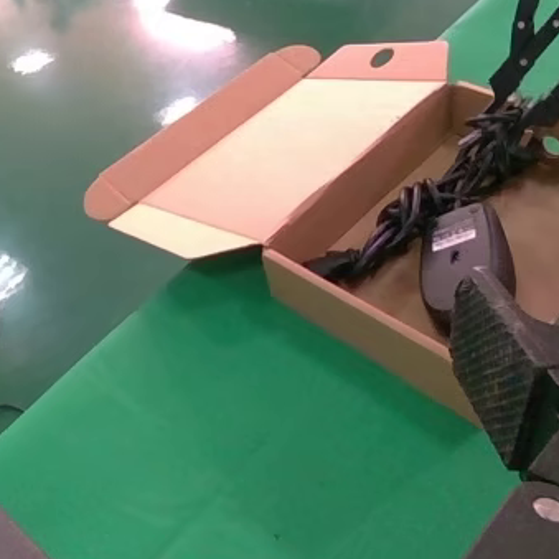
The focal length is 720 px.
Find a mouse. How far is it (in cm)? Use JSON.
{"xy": [467, 243], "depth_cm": 49.2}
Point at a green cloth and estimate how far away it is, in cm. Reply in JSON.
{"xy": [228, 450], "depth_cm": 44.8}
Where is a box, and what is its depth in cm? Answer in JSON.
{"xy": [272, 173], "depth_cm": 60.7}
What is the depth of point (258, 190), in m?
0.59
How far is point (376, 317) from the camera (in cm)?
43.8
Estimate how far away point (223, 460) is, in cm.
44.5
